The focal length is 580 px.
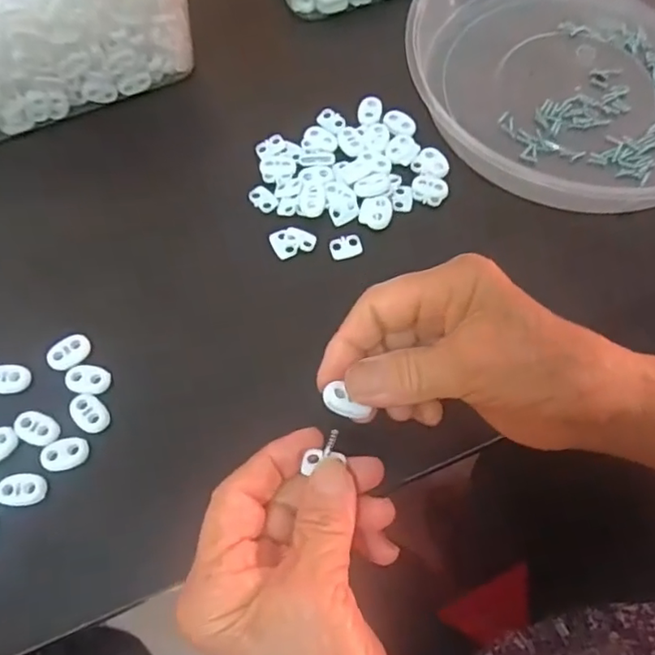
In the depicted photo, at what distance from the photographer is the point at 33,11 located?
33.2 cm

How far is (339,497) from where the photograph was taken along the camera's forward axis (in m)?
0.230

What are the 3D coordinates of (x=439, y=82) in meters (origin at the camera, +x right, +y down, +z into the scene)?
(0.078, -0.167, 0.404)

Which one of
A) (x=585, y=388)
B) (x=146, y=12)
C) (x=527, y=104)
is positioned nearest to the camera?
(x=585, y=388)

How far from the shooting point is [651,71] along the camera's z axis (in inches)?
15.92

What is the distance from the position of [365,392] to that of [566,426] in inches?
3.23

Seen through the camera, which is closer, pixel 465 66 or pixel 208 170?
pixel 208 170

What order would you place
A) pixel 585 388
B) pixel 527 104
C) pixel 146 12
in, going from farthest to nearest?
pixel 527 104, pixel 146 12, pixel 585 388

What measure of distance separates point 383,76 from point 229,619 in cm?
34.7

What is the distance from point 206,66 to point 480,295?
0.937 ft

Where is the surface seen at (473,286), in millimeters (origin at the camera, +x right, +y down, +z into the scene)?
(60, -16, 232)

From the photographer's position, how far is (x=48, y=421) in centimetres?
30.3

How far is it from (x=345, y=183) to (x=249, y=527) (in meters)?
0.222

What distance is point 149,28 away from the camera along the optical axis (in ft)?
1.197

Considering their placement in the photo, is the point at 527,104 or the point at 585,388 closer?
the point at 585,388

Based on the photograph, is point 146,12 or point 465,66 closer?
point 146,12

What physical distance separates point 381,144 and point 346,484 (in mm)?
232

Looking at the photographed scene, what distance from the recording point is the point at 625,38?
41.6cm

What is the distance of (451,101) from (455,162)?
5.6 centimetres

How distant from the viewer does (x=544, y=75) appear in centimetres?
40.6

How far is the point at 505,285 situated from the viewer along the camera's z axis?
23.2 centimetres

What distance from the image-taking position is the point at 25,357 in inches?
12.56

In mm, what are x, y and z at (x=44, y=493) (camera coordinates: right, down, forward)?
(-138, 82, 289)
